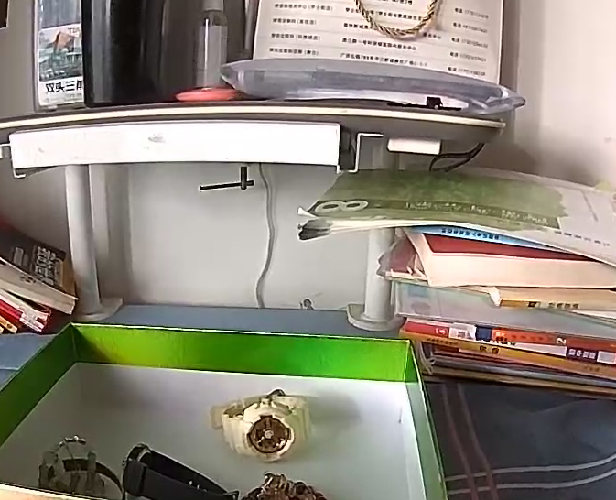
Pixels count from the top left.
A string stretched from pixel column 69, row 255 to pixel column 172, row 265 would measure 14 cm.
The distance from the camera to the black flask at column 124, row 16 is 42 cm.
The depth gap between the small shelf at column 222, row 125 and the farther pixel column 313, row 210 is 8 cm.
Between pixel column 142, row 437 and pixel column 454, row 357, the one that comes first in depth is pixel column 142, row 437.
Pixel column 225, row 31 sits 52 cm from the camera.
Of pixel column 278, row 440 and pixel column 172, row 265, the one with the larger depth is pixel column 172, row 265.
